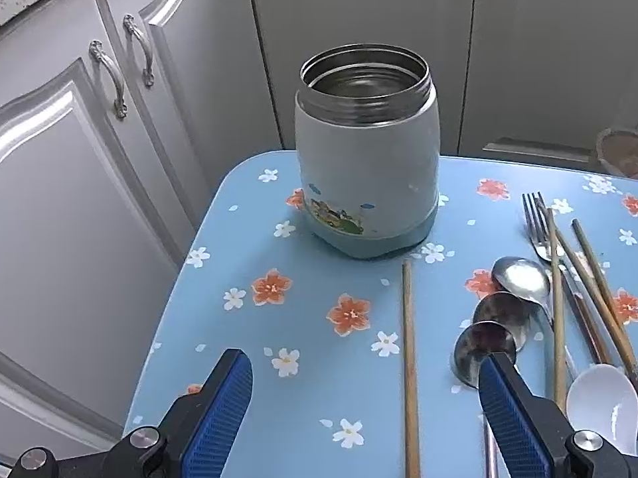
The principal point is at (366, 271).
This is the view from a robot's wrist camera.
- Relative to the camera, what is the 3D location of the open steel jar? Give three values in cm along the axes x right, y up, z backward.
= 0.3, 6.0, -23.6
